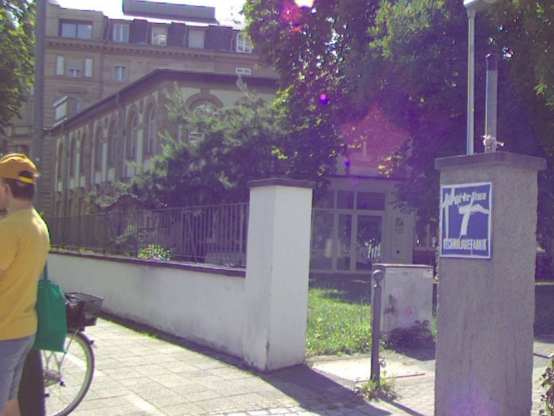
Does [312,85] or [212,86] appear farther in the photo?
[212,86]

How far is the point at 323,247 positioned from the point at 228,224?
2001 centimetres

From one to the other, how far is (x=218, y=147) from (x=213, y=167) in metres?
0.61

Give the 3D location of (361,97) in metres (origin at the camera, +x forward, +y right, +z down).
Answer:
(15.62, 1.98, -2.48)

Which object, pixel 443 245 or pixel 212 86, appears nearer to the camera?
pixel 443 245

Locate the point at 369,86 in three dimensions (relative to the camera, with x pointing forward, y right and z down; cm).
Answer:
(1535, 214, -267)

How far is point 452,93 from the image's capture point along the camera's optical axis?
45.1ft

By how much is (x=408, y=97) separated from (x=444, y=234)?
9.71 metres

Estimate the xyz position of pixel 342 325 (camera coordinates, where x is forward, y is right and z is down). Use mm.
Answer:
(9090, 910, 1545)

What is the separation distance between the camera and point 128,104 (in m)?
32.5

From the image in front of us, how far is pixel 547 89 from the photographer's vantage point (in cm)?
1048

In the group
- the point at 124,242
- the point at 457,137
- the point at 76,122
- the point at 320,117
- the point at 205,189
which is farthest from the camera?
the point at 76,122

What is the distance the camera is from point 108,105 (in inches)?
1366

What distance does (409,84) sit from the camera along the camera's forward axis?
1362 centimetres

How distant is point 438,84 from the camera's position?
13.4 meters

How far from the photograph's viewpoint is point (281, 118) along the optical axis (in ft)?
70.7

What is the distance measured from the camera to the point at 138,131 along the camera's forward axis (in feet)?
102

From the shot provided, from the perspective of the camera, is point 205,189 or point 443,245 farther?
point 205,189

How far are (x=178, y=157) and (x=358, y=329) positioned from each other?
14340mm

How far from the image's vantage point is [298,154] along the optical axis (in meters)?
20.9

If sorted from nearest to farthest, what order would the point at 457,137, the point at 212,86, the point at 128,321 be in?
the point at 128,321, the point at 457,137, the point at 212,86

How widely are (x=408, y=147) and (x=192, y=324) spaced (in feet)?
34.4

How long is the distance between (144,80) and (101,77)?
27418 millimetres
